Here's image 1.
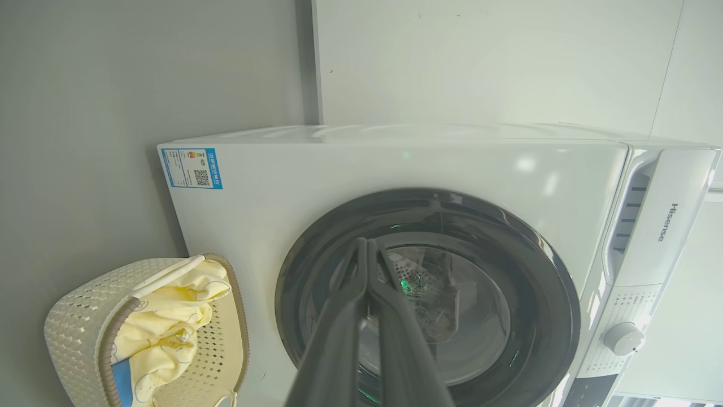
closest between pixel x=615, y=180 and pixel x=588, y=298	pixel x=615, y=180
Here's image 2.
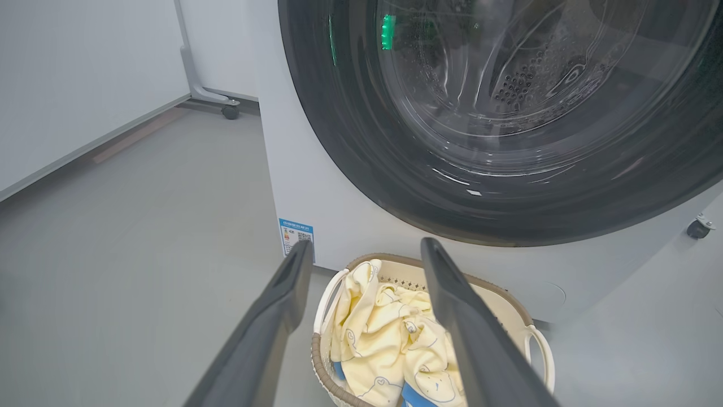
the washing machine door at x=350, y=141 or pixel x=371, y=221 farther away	pixel x=371, y=221
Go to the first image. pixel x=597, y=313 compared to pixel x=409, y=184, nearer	pixel x=409, y=184
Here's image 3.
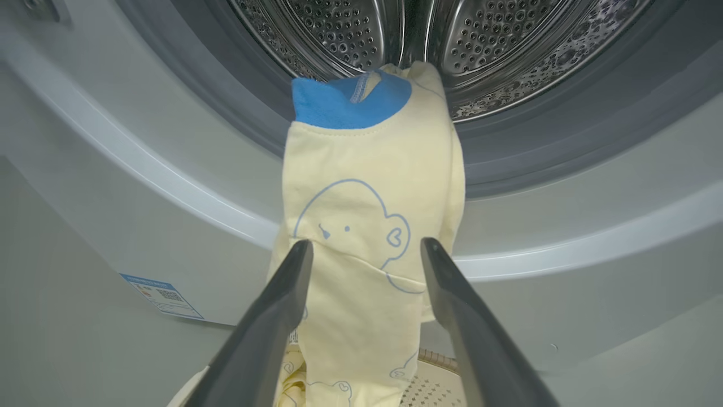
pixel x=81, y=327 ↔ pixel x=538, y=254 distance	53.2cm
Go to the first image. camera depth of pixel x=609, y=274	30.4cm
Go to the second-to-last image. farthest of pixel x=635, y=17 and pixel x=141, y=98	pixel x=141, y=98
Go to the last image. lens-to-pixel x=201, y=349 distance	33.9cm
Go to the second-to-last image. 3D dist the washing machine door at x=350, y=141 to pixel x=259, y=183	50.9cm
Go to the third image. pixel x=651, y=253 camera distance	14.5cm
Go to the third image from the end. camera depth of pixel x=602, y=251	28.7cm
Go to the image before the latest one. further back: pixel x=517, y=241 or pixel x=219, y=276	pixel x=219, y=276
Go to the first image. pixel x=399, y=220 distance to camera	28.5cm
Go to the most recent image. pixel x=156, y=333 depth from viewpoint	35.3cm
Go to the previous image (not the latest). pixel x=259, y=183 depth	71.3cm
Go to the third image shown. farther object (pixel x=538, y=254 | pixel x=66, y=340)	pixel x=66, y=340
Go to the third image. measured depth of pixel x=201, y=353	33.7cm
